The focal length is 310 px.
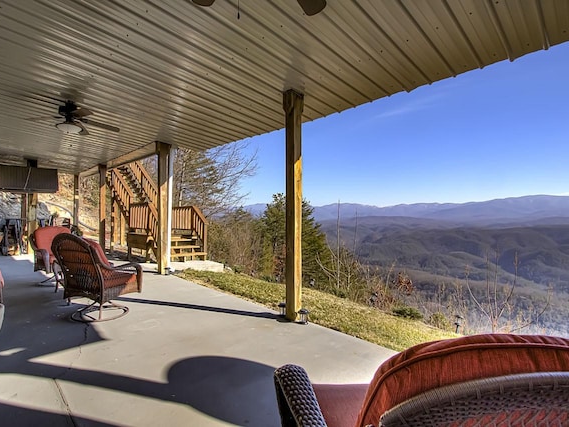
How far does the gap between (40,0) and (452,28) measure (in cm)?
333

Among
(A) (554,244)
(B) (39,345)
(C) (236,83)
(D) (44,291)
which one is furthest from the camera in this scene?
(A) (554,244)

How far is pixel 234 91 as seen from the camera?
13.2 feet

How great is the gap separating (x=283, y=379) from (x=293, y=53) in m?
2.90

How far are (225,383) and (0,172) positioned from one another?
946 cm

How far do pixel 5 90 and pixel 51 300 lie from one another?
9.92 feet

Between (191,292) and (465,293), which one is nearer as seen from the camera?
(191,292)

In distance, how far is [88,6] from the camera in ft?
7.99

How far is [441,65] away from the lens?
10.6ft

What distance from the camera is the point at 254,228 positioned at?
17.3 m

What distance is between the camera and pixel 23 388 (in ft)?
7.25

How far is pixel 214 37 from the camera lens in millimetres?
2846

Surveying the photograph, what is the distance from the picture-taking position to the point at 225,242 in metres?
14.0

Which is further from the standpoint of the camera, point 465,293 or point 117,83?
point 465,293

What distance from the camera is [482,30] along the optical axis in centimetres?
265

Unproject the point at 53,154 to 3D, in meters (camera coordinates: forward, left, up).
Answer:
(8.27, 6.33, 1.61)

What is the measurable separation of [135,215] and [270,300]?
20.6ft

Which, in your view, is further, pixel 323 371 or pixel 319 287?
pixel 319 287

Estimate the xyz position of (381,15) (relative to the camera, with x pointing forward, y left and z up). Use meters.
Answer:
(2.50, -0.76, 1.57)

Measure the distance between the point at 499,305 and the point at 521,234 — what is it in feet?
17.3

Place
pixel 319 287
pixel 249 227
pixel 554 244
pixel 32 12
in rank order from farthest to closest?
pixel 249 227, pixel 319 287, pixel 554 244, pixel 32 12

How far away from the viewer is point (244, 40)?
2872mm

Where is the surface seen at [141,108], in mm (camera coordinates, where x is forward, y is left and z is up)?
(4785, 2243, 1643)
